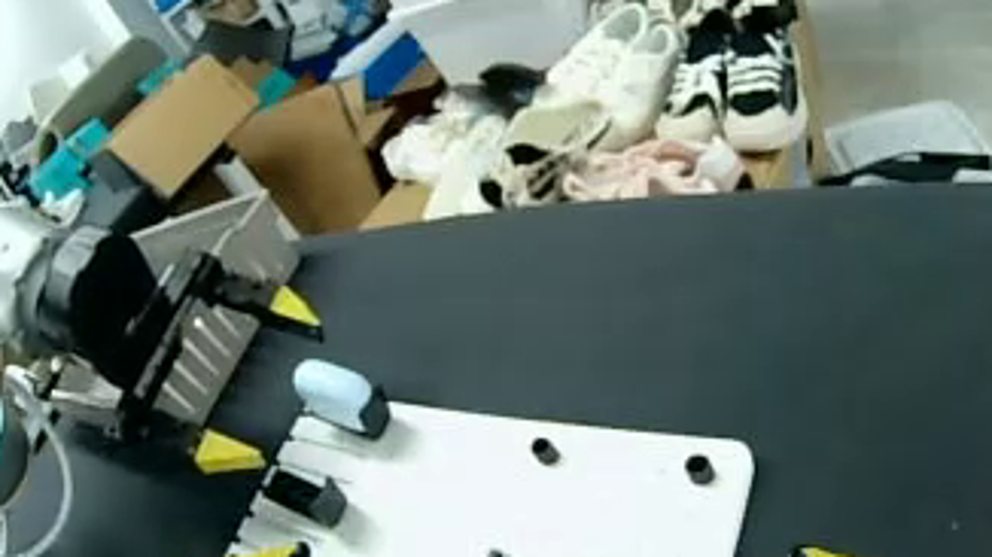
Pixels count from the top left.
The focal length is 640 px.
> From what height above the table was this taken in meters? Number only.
0.268
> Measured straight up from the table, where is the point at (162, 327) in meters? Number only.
0.122
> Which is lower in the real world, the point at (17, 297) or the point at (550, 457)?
point at (550, 457)
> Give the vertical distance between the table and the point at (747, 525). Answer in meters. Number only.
0.000
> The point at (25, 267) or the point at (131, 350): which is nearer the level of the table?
point at (131, 350)
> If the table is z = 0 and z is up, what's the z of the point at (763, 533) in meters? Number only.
0.000
